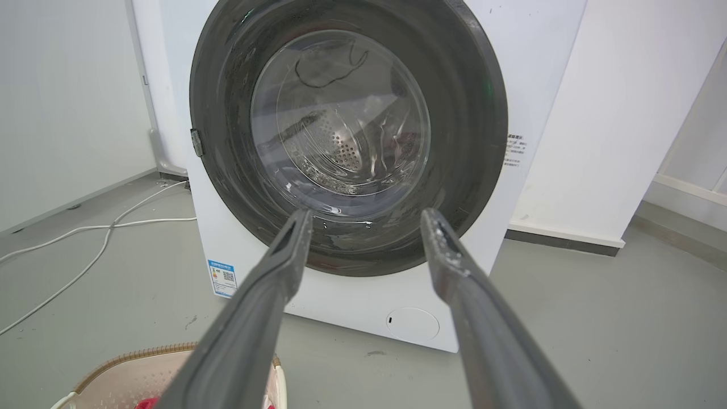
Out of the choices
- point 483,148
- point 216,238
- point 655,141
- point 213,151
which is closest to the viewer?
point 483,148

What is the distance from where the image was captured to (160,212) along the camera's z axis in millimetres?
1103

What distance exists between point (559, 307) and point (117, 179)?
1.686m

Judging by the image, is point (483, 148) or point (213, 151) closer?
point (483, 148)

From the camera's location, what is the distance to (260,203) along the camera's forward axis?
0.506 meters

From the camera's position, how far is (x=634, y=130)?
2.723 ft

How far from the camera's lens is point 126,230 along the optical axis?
979 millimetres

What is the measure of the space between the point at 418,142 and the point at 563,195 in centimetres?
83.3

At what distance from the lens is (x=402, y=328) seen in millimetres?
624

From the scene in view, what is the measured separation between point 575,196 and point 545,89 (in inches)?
31.45

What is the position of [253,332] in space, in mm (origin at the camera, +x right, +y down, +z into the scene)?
(-26, 31, 66)

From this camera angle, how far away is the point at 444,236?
92mm

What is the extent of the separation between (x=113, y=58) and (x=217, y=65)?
0.989m

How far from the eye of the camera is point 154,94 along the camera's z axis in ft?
3.818

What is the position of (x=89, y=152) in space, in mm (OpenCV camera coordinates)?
(-1024, -187, 1005)

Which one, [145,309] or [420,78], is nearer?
[420,78]

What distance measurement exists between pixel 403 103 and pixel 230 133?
0.941ft

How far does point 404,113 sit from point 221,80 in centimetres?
28.4

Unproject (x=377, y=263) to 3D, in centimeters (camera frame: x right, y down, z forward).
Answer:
(2.6, 10.7, 48.6)

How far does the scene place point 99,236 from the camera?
0.937m

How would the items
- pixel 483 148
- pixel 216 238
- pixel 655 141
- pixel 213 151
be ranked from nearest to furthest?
pixel 483 148
pixel 213 151
pixel 216 238
pixel 655 141

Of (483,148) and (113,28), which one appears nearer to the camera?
(483,148)

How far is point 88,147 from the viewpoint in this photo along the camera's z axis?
0.998 metres
